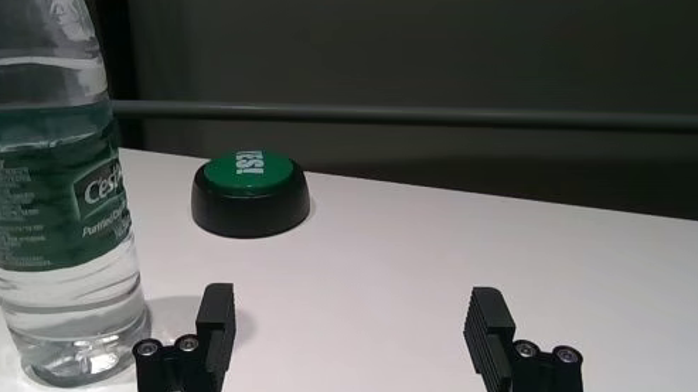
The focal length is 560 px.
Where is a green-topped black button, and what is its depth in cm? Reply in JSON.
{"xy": [249, 194], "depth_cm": 37.2}
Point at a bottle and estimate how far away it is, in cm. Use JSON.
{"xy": [7, 53], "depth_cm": 18.9}
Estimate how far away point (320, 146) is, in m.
0.972
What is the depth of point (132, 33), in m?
0.932
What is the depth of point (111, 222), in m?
0.238
